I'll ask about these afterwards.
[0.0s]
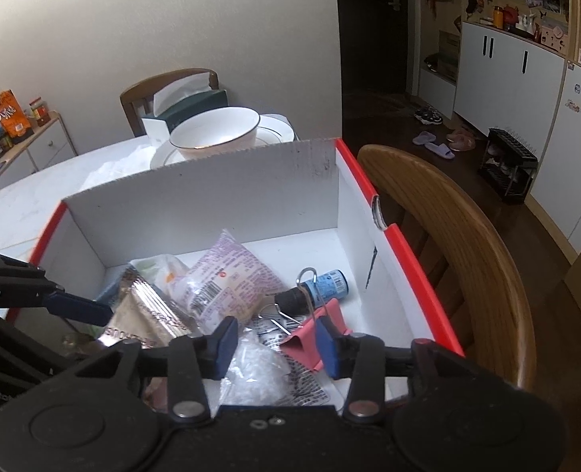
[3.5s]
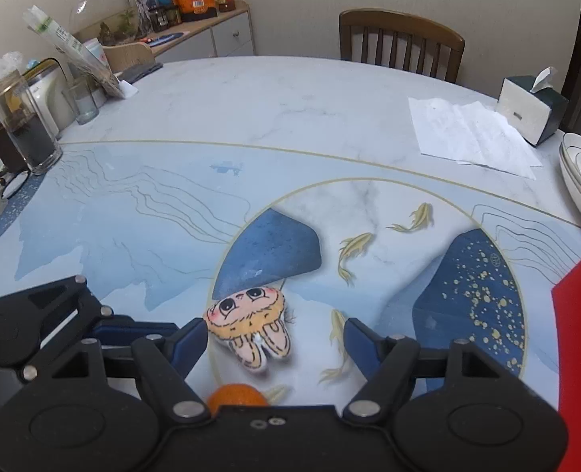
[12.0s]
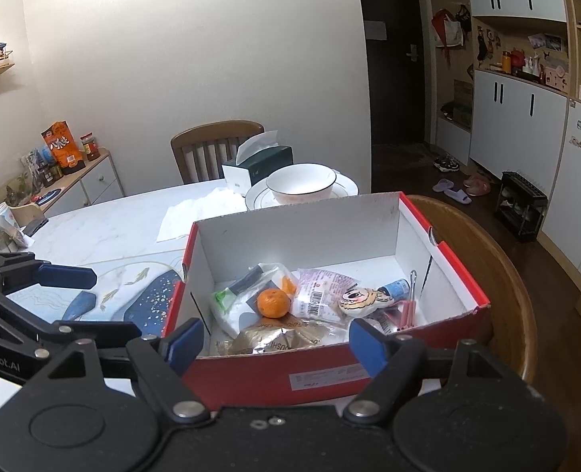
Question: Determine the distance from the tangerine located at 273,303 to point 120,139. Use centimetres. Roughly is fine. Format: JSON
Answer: {"result_cm": 136}

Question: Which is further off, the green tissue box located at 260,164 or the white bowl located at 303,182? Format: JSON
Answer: {"result": "green tissue box"}

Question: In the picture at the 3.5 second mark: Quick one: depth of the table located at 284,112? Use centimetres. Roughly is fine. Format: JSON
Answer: {"result_cm": 36}

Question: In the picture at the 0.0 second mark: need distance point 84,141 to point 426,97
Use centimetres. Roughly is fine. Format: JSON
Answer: {"result_cm": 276}

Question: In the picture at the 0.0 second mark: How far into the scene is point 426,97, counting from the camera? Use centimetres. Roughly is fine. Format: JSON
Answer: {"result_cm": 243}

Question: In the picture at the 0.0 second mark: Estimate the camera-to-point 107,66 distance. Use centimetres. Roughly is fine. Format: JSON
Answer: {"result_cm": 93}

